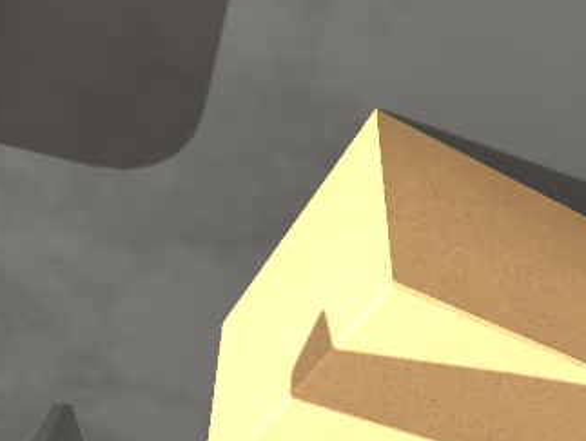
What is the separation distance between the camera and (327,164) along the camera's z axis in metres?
0.194

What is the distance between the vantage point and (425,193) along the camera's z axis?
0.166 meters

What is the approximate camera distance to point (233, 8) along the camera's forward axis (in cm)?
16.9

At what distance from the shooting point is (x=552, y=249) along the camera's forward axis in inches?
7.02

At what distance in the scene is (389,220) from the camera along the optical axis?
151mm

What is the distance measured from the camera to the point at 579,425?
16.3 cm

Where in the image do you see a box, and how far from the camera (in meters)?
(523,387), 0.155 meters

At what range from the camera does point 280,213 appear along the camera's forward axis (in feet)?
0.673

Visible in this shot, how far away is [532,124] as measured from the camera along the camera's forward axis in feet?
0.607
